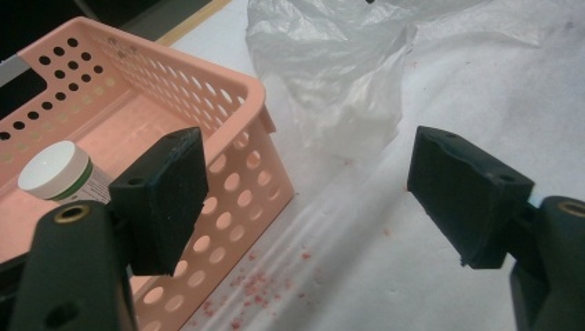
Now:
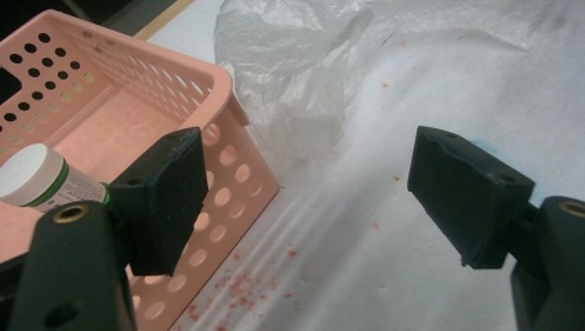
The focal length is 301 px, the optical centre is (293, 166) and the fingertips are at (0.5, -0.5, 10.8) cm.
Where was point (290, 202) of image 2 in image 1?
[304, 207]
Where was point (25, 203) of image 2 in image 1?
[51, 196]
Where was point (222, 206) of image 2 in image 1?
[244, 207]
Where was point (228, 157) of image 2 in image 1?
[253, 162]
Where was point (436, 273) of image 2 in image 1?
[444, 279]
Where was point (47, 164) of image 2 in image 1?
[75, 160]
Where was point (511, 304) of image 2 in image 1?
[510, 304]
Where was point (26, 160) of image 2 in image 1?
[55, 155]
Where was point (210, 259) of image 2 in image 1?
[228, 258]
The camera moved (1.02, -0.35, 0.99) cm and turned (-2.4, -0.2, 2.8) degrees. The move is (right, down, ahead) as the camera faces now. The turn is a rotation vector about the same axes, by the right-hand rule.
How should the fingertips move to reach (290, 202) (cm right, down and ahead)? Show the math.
Same point in image 1: (304, 207)
Lens distortion: small
With the camera's turn undone = (304, 207) rotated by (2.4, 0.2, -2.8) degrees = (307, 194)
Disparity in x = 307 − 290 = 17 px
Pixels from centre = 307 − 293 = 14 px
Depth = (focal length × move right − pixels from centre × move ahead) / disparity = (301 × 1.02 − 14 × 0.99) / 17 = (307.02 − 13.86) / 17 = 293.16 / 17 = 17.2 cm
Right of the camera = (x − centre x) × depth / focal length = (290 − 293) × 17.2 / 301 = -0.2 cm
Down from the camera = (y − centre y) × depth / focal length = (202 − 166) × 17.2 / 301 = 2.1 cm
Offset = (right, down, depth) − fingertips = (-0.2, 2.1, 17.2) − (0.5, -0.5, 10.8) = (-0.7, 2.6, 6.4) cm
If I closed now, would that point be between the fingertips? no
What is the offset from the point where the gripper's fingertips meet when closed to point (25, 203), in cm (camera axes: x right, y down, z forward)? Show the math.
Same point in image 1: (51, 196)
Lens distortion: small
With the camera's turn undone = (51, 196) rotated by (2.4, 0.2, -2.8) degrees = (55, 195)
Disparity in x = 55 − 25 = 30 px
Pixels from centre = 55 − 293 = -238 px
Depth = (focal length × move right − pixels from centre × move ahead) / disparity = (301 × 1.02 − (-238) × 0.99) / 30 = (307.02 − (-235.62)) / 30 = 542.64 / 30 = 18.1 cm
Right of the camera ≈ -16.3 cm
Down from the camera ≈ 2.3 cm
Offset = (right, down, depth) − fingertips = (-16.3, 2.3, 18.1) − (0.5, -0.5, 10.8) = (-16.8, 2.8, 7.3) cm
If I closed now, would that point be between the fingertips? no
